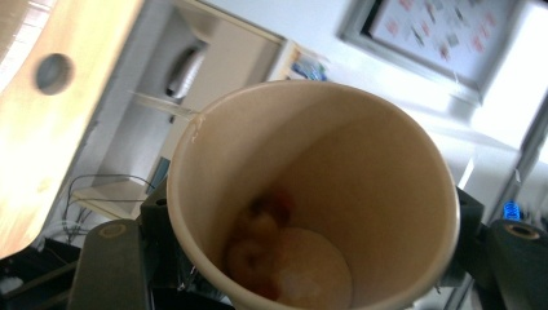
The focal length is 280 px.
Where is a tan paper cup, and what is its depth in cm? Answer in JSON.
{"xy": [310, 138], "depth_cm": 11.6}
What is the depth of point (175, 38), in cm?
167.4
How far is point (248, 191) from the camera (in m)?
0.13
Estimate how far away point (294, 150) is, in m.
0.12
